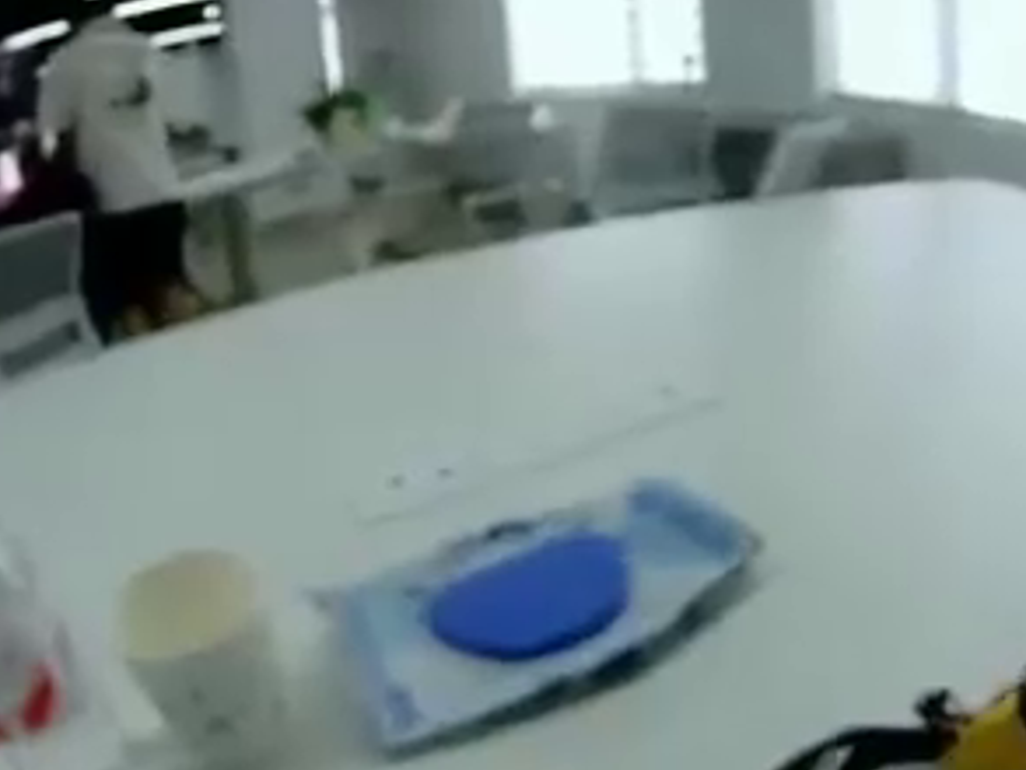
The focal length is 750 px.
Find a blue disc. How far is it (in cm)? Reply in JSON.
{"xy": [527, 607], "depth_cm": 35.9}
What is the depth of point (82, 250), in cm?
202.7
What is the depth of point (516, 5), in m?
3.860
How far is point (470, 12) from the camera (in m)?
4.223
